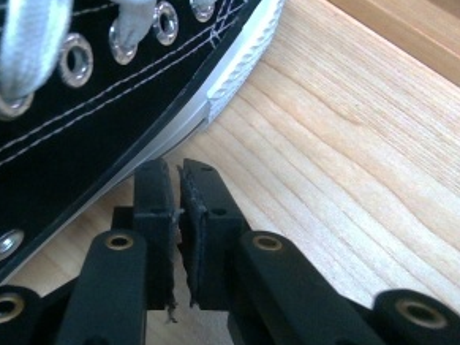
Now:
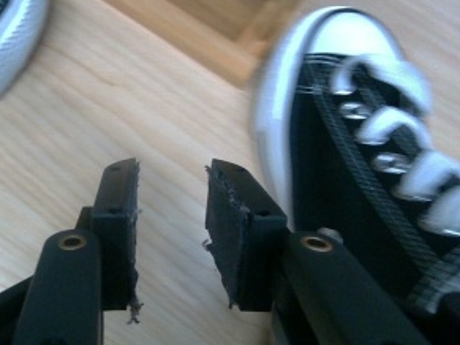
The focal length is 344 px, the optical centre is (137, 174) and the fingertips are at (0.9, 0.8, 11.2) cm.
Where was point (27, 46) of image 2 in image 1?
[256, 61]
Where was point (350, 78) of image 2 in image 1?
out of view
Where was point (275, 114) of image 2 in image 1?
out of view
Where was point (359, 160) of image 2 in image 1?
out of view
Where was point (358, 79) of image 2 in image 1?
out of view
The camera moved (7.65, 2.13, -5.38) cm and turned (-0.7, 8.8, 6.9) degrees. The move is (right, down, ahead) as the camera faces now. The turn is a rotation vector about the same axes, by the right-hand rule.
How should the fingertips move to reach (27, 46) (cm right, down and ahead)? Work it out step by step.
In image 1: (256, 61)
Lens distortion: small
Without the rotation = (256, 61) rotated by (0.7, -8.8, -6.9) degrees = (186, 51)
Shift in x = 186 - 27 = 159 px
Pixels from centre = 186 - 137 = 49 px
Depth = (focal length · move right - pixels from centre · move ahead) / shift = (344 · 7.65 - 49 · (-5.38)) / 159 = (2631.6 - (-263.62)) / 159 = 2895.22 / 159 = 18.2 cm
Right of the camera = (x - centre x) · depth / focal length = (27 - 137) · 18.2 / 344 = -5.8 cm
Down from the camera = (y - centre y) · depth / focal length = (46 - 174) · 18.2 / 344 = -6.8 cm
From the fingertips = (right, down, depth) - fingertips = (-5.8, -6.8, 18.2) - (0.9, 0.8, 11.2) = (-6.7, -7.6, 7.0) cm
Would the fingertips close on that exact spot? no
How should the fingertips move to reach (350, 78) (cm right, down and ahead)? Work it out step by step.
In image 1: out of view, so can't triangulate
Depth ≈ 18.8 cm
Right of the camera = (x - centre x) · depth / focal length = (350 - 137) · 18.8 / 344 = 11.6 cm
Down from the camera = (y - centre y) · depth / focal length = (78 - 174) · 18.8 / 344 = -5.2 cm
From the fingertips = (right, down, depth) - fingertips = (11.6, -5.2, 18.8) - (0.9, 0.8, 11.2) = (10.7, -6.0, 7.6) cm
Would the fingertips close on that exact spot? no
